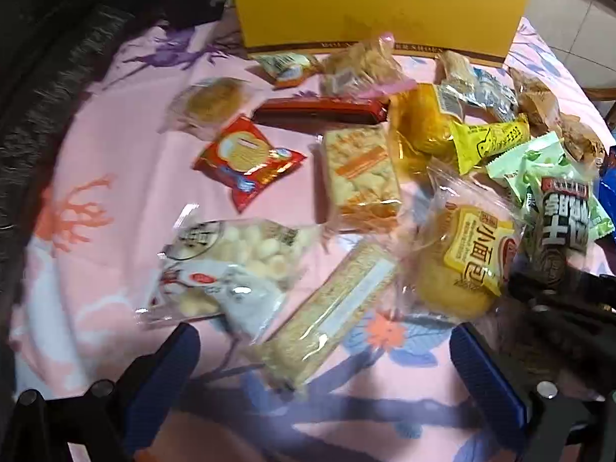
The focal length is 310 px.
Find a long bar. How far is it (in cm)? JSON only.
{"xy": [329, 314], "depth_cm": 16.7}
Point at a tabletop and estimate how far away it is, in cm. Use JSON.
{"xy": [88, 198], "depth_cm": 23.5}
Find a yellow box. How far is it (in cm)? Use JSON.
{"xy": [373, 19], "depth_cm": 26.6}
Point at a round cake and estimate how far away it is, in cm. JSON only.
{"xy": [214, 100], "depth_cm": 25.3}
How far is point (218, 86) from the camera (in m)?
0.255
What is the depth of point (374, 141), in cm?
21.5
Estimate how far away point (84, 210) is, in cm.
22.8
